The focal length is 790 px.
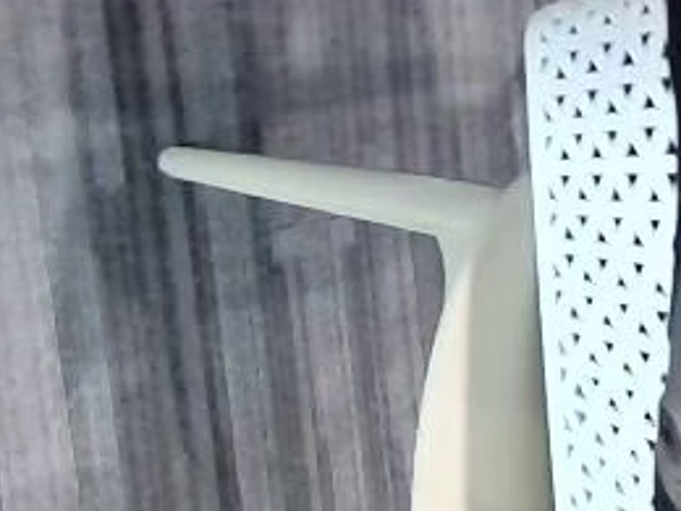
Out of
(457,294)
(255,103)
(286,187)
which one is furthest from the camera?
(255,103)

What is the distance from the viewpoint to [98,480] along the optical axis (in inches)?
24.08

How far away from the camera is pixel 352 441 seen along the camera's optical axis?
68.2 centimetres

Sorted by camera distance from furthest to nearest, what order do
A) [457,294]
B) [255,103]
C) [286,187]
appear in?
1. [255,103]
2. [286,187]
3. [457,294]

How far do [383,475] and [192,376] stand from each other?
185 mm

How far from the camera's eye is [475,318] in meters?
0.249

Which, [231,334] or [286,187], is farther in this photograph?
[231,334]

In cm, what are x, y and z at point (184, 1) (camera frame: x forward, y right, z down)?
(58.7, -11.1, -18.5)

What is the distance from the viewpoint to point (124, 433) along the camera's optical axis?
2.014 feet

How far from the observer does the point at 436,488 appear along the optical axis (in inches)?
10.03

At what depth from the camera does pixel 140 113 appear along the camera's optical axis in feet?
1.931

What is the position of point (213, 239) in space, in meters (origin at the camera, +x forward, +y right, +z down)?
(0.619, -0.090, -0.014)

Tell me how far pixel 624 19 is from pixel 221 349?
0.480 m

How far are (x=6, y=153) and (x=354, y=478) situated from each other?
1.170 ft

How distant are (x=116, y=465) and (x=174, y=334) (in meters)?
0.092

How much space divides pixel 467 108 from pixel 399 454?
30.1cm

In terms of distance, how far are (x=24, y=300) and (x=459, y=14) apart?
39.3 cm

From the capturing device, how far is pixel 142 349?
2.006 feet

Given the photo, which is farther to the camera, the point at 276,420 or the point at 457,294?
the point at 276,420

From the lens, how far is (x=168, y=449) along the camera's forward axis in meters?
0.626

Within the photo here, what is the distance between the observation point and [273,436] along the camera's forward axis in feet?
2.149

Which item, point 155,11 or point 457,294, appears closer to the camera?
point 457,294

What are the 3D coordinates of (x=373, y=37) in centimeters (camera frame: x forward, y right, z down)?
(64.4, 2.5, -17.9)
